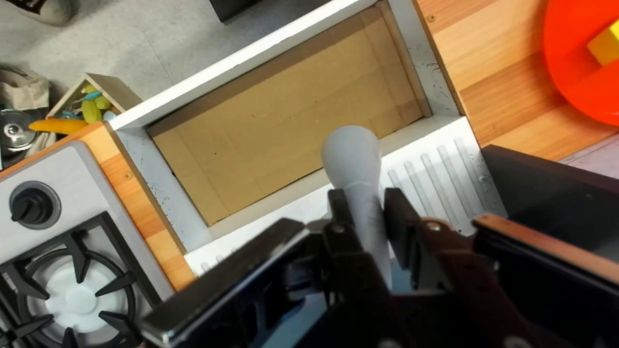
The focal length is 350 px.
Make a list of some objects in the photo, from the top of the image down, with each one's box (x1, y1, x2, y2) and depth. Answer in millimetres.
red plate: [543, 0, 619, 125], 323 mm
brown cardboard sheet: [149, 2, 428, 226], 451 mm
beige cloth bag: [0, 64, 49, 110], 803 mm
wooden box: [47, 73, 142, 117], 827 mm
orange toy carrot: [29, 118, 88, 134], 787 mm
gas stove: [0, 142, 173, 348], 342 mm

